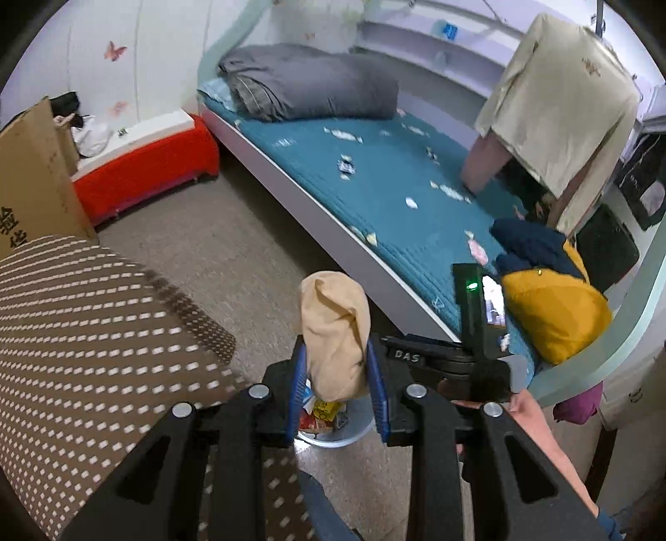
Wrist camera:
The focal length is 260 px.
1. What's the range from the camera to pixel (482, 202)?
Approximately 901 millimeters
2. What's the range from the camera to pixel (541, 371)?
Approximately 463 millimeters
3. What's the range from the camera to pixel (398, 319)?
Approximately 655 millimeters
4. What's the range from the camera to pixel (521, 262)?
Approximately 628 millimeters
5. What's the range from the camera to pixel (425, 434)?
Approximately 54 millimeters
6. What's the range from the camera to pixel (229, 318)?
Approximately 864 millimeters
